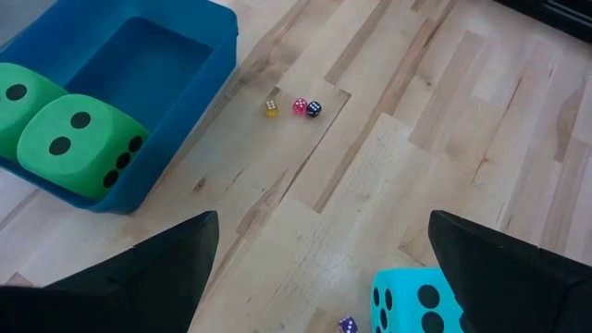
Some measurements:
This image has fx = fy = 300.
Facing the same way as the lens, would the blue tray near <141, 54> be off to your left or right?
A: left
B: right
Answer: A
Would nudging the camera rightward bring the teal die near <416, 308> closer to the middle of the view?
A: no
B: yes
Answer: B
